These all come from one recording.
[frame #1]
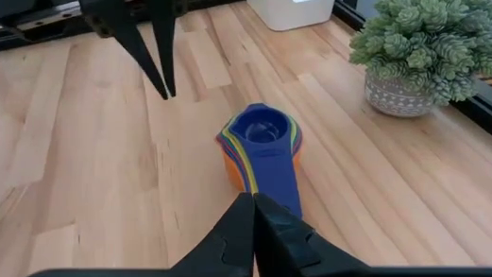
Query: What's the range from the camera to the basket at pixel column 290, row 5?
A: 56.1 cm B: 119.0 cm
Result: A
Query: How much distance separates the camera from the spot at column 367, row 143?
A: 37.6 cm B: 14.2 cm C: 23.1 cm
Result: A
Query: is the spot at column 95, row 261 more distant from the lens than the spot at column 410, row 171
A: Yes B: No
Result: B
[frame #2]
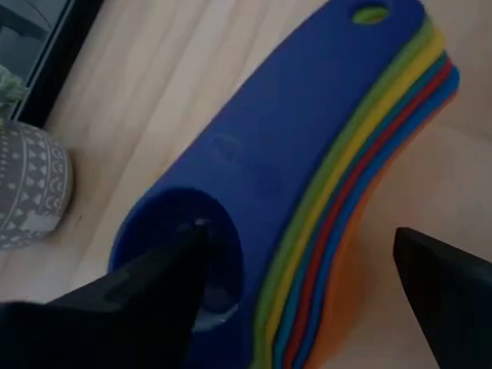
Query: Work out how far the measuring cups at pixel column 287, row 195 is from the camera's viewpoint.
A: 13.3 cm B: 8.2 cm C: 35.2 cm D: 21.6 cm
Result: B
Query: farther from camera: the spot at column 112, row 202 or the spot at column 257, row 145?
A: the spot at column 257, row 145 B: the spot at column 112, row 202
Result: B
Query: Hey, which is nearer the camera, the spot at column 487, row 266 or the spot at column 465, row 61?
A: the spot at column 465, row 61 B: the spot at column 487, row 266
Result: B
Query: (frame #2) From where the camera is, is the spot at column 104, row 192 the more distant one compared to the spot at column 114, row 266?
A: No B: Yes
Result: B
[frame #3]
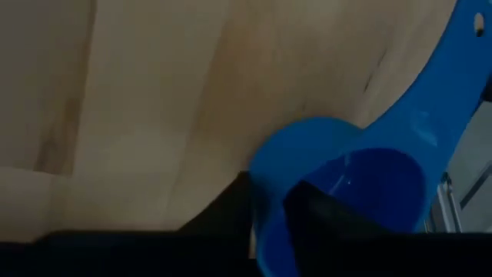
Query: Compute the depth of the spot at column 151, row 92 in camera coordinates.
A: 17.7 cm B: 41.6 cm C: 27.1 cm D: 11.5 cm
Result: D
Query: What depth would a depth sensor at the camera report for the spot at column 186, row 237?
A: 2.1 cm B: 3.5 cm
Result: B
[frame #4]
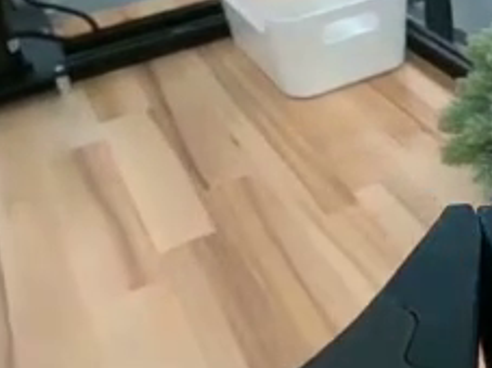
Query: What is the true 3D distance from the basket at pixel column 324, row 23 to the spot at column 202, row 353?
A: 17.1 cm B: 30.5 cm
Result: B
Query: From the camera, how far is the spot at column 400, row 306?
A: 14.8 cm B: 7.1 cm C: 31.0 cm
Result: B
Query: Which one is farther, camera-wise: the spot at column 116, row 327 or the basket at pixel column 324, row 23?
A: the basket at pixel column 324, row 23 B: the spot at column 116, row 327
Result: A
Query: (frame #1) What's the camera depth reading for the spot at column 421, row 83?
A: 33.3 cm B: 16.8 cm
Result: A
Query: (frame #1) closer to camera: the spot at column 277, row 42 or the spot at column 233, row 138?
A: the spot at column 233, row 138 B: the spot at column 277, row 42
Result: A
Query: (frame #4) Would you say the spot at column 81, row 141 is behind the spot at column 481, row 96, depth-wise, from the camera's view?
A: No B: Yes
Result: B
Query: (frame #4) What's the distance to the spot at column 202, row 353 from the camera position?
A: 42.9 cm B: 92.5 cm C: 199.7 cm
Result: A
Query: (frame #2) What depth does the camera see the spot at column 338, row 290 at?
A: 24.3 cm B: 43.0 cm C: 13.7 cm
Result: C
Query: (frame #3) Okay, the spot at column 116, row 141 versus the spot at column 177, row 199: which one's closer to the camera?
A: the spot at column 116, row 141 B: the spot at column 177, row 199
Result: A
